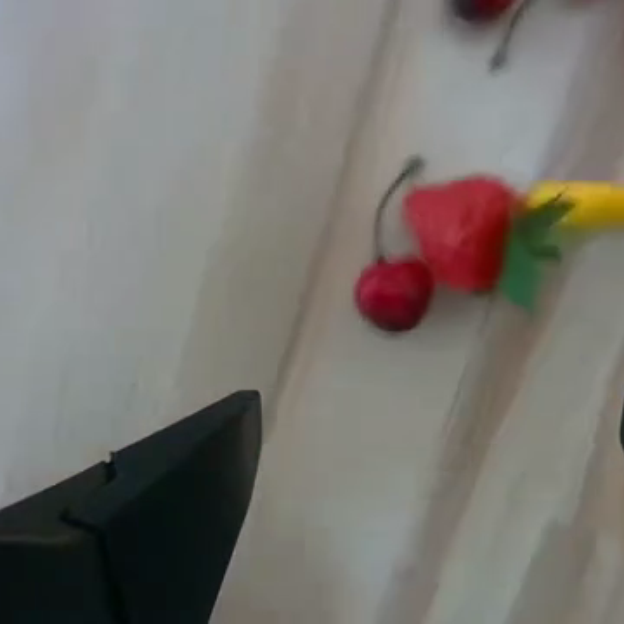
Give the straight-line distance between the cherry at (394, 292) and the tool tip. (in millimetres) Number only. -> 54
